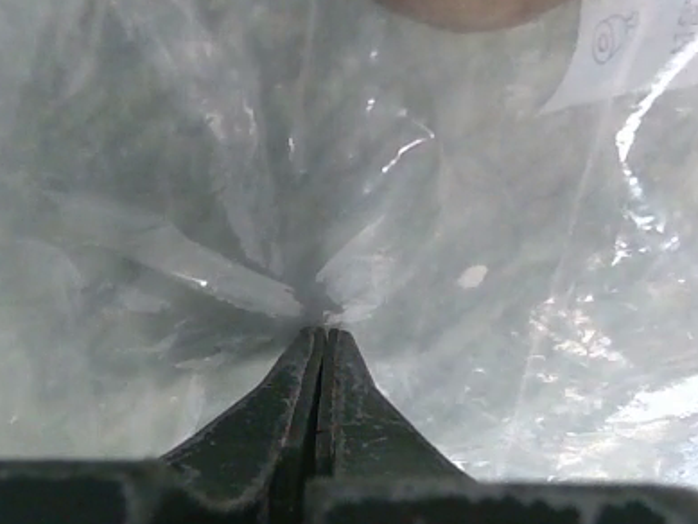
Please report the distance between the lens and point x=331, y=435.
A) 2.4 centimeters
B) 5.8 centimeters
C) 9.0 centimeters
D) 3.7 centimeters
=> C
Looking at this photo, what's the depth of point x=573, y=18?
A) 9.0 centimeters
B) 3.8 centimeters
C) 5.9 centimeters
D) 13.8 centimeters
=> D
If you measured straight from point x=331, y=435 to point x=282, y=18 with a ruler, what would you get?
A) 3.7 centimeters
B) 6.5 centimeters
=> B
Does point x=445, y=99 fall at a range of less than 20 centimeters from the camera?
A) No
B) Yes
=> B
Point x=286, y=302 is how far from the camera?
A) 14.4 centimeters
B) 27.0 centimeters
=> A
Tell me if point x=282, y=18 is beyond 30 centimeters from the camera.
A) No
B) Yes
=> A
